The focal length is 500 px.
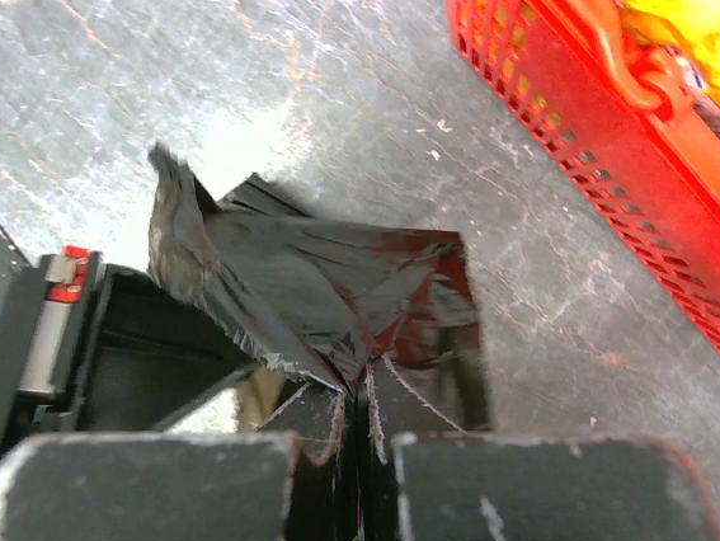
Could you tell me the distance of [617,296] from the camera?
0.416m

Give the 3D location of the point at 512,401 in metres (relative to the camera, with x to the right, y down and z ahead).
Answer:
(0.134, 0.115, 0.431)

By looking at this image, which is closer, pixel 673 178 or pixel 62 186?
pixel 673 178

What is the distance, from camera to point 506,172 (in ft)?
1.364

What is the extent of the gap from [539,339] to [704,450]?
17.3 centimetres

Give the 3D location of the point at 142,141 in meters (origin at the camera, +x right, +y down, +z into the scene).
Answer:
(-0.191, -0.113, 0.441)

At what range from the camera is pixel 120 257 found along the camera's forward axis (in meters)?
0.452

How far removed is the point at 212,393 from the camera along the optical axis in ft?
0.626

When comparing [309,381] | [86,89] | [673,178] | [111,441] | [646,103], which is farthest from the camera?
[86,89]

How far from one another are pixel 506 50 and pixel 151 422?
274 millimetres

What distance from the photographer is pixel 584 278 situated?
1.368 feet

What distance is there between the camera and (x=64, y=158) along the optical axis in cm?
44.9

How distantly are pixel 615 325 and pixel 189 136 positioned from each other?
0.401 m

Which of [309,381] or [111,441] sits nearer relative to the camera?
[111,441]

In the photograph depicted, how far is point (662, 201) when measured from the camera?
0.859 ft

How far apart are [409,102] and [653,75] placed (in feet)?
0.870

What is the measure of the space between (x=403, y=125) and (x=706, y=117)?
0.786 ft

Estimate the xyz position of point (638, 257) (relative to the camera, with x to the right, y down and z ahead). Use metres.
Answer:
(0.224, -0.011, 0.396)

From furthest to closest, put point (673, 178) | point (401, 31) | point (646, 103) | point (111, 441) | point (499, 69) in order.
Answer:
point (401, 31) > point (499, 69) > point (673, 178) > point (646, 103) > point (111, 441)

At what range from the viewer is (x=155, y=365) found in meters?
0.185

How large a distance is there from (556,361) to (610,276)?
0.278ft

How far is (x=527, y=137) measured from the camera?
16.22 inches
